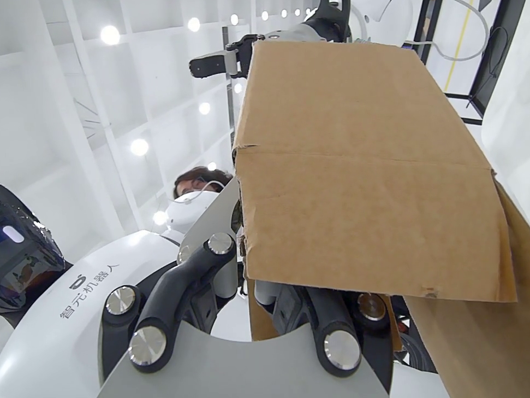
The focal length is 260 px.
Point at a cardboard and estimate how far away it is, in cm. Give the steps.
Location: (364, 180)
Edge pixels: (236, 166), (491, 173)
Apparent size = √((491 - 236)² + (173 - 166)²) = 255 px
Actual size ≈ 7.6 cm
Depth = focal length · actual size / apparent size = 260 · 7.6 / 255 = 7.7 cm
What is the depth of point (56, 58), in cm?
281.6
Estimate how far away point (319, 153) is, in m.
0.079
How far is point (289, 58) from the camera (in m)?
0.108
